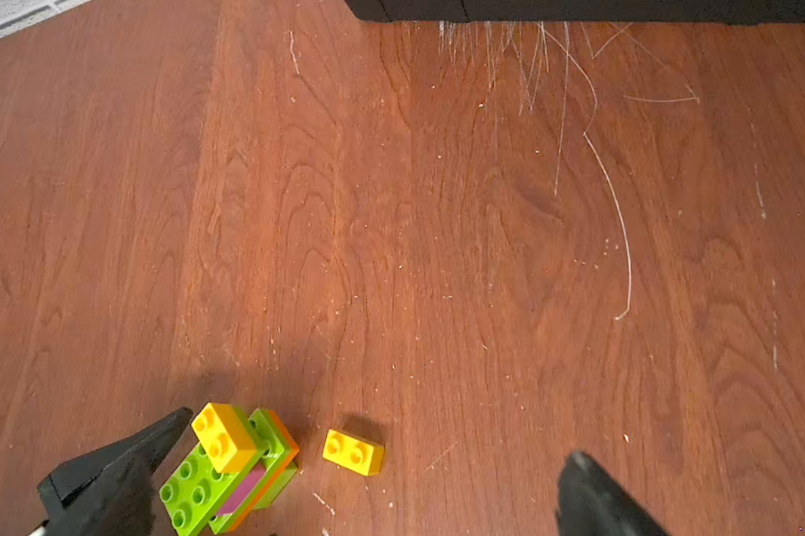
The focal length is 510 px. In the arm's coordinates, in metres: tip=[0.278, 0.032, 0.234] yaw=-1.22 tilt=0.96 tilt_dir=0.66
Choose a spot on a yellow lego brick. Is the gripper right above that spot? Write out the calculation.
Yellow lego brick: at (352, 452)
Where the gripper would land: (518, 465)
Offset right in the picture ≈ -0.095 m
Offset up in the picture ≈ 0.005 m
Picture right, in the arm's axes = (cos(yaw), sin(yaw)) = (cos(-1.22), sin(-1.22)) = (0.344, -0.939)
Picture up, in the arm's axes = (-sin(yaw), cos(yaw)) = (0.939, 0.344)
Move = offset right × picture right + offset up × picture up = -0.095 × (0.344, -0.939) + 0.005 × (0.939, 0.344) = (-0.028, 0.091) m
Target = tip + move = (0.278, 0.032) + (-0.028, 0.091) = (0.250, 0.123) m
Distance to move = √((-0.028)² + 0.091²) = 0.095 m
Lined up (within 0.02 m)? 0.095 ≥ 0.02, so no
